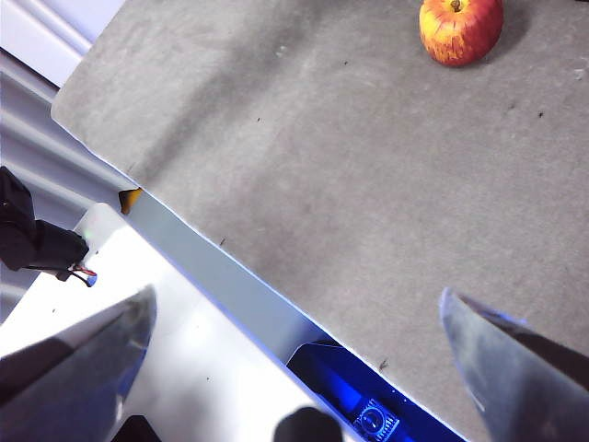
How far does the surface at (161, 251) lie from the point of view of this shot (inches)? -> 20.1 in or so.
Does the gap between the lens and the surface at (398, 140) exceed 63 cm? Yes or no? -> No
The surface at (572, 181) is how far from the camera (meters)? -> About 0.322 m.
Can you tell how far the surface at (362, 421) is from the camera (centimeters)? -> About 88.6 cm from the camera.
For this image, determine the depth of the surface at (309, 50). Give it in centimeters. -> About 50.9 cm from the camera.
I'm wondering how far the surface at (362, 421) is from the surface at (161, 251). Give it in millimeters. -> roughly 618 mm
